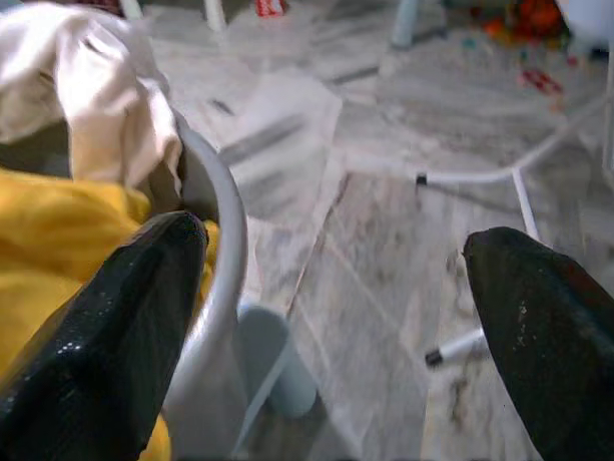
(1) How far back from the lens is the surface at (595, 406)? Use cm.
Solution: 6.1 centimeters, roughly.
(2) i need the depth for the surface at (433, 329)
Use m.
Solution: Somewhere near 0.875 meters.
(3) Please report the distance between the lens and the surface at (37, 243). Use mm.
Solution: 171 millimeters, roughly.
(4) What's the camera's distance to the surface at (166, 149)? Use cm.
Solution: 29.9 centimeters.
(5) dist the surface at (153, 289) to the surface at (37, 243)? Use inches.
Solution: I'd say 5.2 inches.
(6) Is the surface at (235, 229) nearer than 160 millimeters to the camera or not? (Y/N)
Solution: N.
